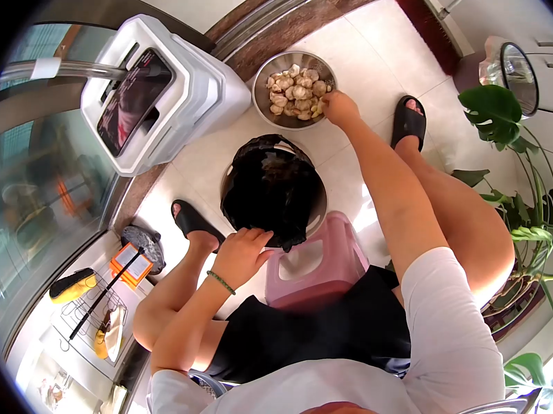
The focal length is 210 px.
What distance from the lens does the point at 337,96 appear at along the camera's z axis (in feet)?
1.426

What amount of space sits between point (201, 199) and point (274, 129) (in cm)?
37.2

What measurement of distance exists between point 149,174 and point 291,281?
68.0 cm

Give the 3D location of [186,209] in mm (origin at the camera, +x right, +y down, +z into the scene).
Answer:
(-349, 9, 769)

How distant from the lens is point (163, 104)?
23.0 centimetres

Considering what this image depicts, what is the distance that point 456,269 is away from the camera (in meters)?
0.160

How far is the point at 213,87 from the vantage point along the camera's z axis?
29.3cm

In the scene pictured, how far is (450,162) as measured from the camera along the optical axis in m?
0.591

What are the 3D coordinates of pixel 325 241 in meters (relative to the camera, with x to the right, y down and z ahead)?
(0.149, 0.105, 0.628)

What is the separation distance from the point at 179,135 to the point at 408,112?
612 millimetres

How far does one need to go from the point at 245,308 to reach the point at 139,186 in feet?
2.205

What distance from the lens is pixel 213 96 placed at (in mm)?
304

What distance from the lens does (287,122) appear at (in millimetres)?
632

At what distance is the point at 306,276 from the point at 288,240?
0.163 metres

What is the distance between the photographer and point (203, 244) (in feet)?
2.335

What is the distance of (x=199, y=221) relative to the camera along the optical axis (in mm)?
805

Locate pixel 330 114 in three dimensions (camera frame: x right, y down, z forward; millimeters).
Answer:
(122, -217, 452)
